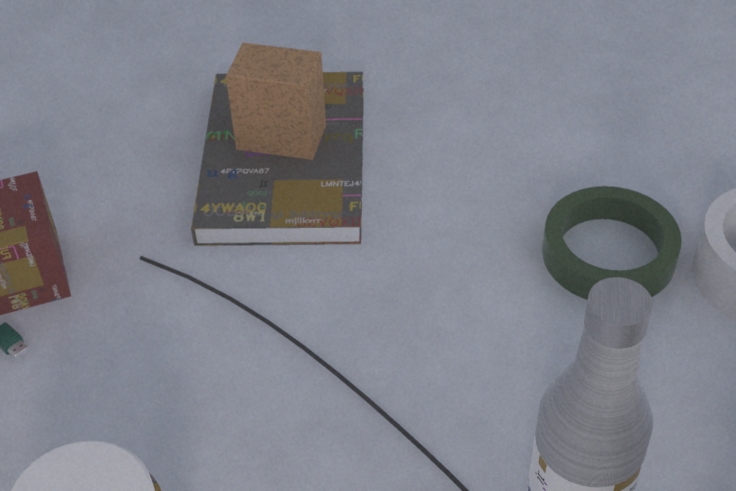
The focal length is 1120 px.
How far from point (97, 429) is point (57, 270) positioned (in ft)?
0.42

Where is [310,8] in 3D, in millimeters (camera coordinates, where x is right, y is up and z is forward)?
(-56, 231, 1094)

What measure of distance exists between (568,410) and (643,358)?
9.43 inches

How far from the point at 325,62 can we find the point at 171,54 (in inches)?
5.71

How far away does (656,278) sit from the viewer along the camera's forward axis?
0.82 metres

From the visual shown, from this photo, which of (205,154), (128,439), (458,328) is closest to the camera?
(128,439)

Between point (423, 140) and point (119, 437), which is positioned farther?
point (423, 140)

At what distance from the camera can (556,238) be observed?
84.3cm

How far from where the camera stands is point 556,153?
3.094 ft

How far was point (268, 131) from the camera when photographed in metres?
0.90

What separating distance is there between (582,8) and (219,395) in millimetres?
546

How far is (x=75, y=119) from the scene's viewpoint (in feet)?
3.24

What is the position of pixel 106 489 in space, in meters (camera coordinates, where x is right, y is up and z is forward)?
(-0.137, -0.128, 0.589)

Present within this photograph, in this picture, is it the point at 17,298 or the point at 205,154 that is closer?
the point at 17,298

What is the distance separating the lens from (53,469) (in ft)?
1.96

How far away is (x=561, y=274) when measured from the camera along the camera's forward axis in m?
0.83

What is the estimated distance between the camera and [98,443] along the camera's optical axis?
1.998 ft
